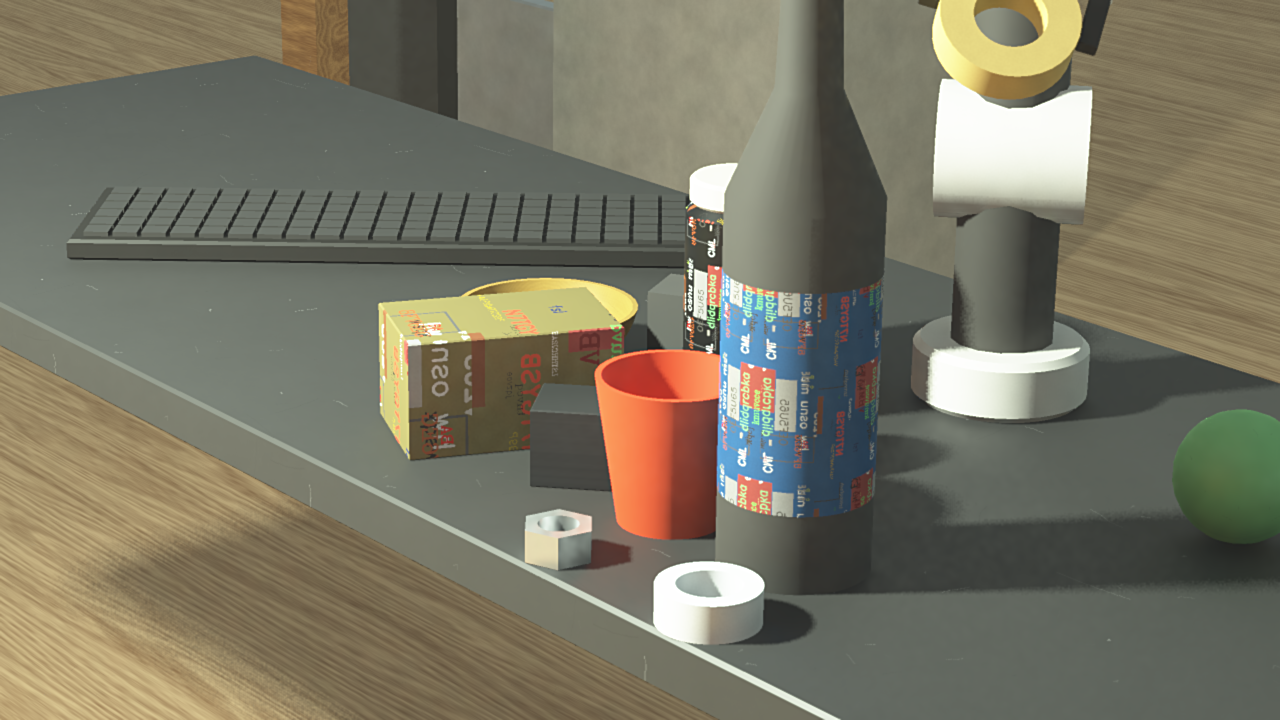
From where the picture was taken, the cube seen at (568,439) is about 4.6 feet away.
Comparing the nut seen at (558,539) and the point at (652,329), the smaller distance from the camera belongs to the nut seen at (558,539).
With the box seen at (485,365) set to zero depth, the point at (680,202) sits at 1.4 feet.
From the lens, the ball seen at (1231,476) is about 4.3 feet away.
The photo places the point at (502,483) at a depth of 4.7 feet.
Measured from the camera, the point at (1077,68) is 18.2 feet away.
Straight-line distance, the box seen at (485,365) to the nut seen at (558,539): 0.5 feet.
The direct distance between the ball seen at (1231,476) and the point at (1077,68) works out to 14.1 feet.
